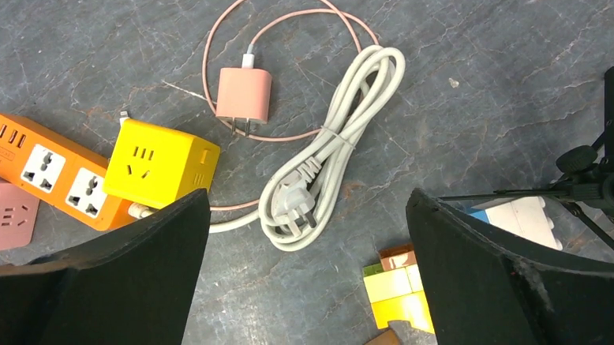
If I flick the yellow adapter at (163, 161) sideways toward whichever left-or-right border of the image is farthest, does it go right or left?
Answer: right
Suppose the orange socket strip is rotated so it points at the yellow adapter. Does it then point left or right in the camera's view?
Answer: right
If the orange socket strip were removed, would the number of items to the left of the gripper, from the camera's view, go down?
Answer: yes
